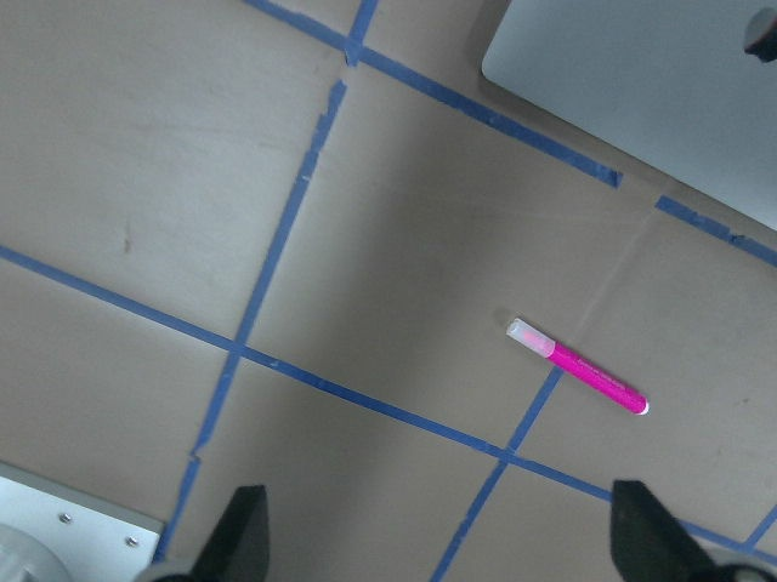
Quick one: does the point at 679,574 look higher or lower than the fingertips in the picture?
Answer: lower
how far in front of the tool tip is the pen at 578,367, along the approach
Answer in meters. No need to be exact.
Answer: ~0.28 meters
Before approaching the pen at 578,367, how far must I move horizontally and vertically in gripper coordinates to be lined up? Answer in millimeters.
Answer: right by 131 millimeters; down by 32 millimeters
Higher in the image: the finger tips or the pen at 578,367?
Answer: the pen at 578,367
